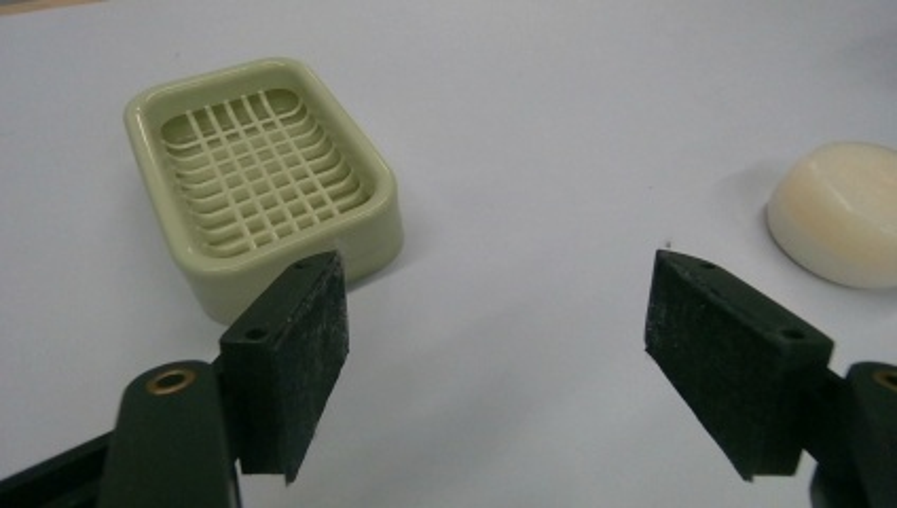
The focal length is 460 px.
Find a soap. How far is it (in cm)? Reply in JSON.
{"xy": [840, 219], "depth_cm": 18.3}
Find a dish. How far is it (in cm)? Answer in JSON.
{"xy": [263, 178], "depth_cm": 19.9}
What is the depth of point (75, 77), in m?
0.264
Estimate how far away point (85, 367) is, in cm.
16.2
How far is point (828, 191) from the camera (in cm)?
19.0
